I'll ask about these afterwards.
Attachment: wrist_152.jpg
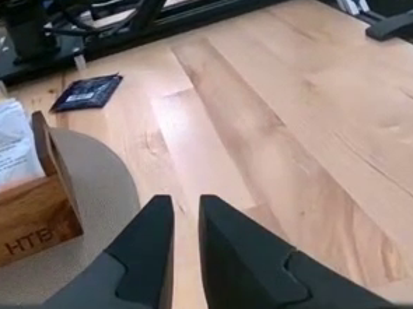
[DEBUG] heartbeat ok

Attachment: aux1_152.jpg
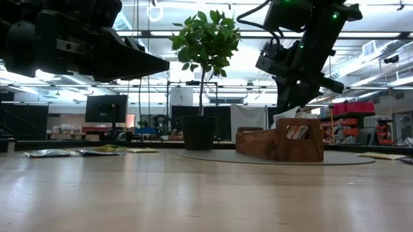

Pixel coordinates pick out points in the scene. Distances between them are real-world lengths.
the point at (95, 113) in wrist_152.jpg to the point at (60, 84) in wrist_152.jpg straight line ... 0.112m
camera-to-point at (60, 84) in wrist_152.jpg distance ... 0.521m
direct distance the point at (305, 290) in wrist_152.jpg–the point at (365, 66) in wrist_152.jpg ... 0.384m
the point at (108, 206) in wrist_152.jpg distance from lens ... 0.316m
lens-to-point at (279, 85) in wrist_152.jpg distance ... 0.416m
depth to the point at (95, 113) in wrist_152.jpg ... 0.440m
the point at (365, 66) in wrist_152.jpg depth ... 0.415m
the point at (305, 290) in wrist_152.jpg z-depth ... 0.065m
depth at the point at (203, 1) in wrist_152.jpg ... 0.612m
